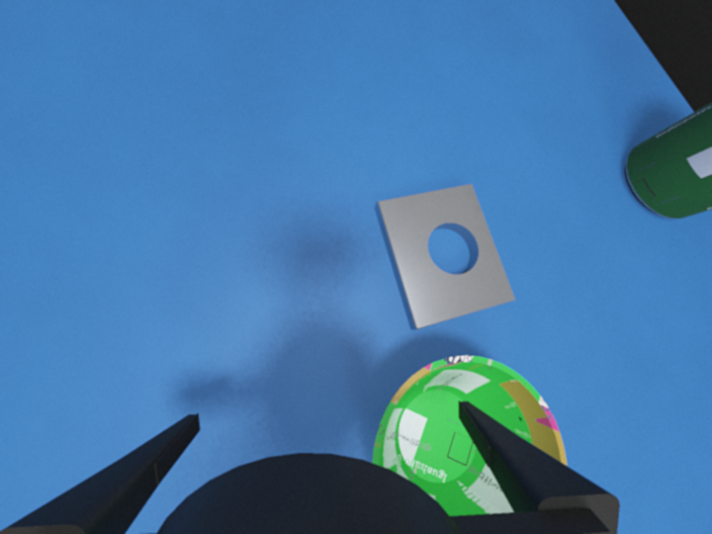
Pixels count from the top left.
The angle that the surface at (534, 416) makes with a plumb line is 23 deg.
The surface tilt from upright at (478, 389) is 32 deg.
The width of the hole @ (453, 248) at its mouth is 3 cm.
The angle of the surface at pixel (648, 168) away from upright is 0 deg.
